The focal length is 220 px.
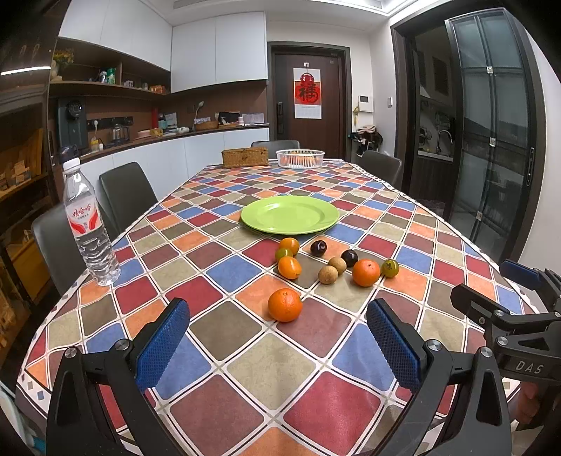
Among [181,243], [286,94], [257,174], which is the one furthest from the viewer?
[286,94]

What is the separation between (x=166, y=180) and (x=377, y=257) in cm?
174.1

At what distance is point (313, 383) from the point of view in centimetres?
17.1

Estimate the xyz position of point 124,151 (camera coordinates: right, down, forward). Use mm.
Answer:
(-950, -540, 1007)

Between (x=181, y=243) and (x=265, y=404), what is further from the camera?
(x=181, y=243)

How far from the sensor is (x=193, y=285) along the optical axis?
0.30 m

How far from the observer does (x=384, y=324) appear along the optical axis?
86 millimetres

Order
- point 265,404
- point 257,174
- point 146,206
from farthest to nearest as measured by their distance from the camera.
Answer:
point 146,206, point 257,174, point 265,404

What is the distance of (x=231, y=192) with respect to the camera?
0.71 m

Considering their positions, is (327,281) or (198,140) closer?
(327,281)

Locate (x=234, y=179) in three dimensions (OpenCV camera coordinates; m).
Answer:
(-0.184, -0.247, 0.872)

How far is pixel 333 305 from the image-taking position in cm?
26.1

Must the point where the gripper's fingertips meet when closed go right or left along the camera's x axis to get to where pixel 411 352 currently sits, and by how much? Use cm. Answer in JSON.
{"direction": "right", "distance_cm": 5.0}

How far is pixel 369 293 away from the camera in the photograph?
0.903ft

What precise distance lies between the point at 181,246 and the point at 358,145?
7.815ft

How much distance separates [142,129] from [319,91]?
206.9 cm

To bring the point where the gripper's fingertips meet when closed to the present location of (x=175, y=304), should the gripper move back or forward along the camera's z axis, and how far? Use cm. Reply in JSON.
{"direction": "back", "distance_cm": 3.4}

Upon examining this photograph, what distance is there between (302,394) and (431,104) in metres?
3.26

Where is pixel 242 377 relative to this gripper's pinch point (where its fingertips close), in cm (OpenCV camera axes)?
(-3.5, 10.2, 4.8)

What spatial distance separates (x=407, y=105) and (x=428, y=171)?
75.0 centimetres

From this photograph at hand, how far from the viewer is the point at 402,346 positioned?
0.07m

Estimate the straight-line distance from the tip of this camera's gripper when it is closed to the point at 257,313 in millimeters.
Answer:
140

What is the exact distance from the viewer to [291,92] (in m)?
2.16

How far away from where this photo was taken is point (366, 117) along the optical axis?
2.14 meters

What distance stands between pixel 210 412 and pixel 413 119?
93.94 inches

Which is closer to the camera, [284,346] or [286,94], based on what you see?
[284,346]

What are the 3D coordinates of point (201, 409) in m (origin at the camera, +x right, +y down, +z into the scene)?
(-0.071, 0.157, 0.143)
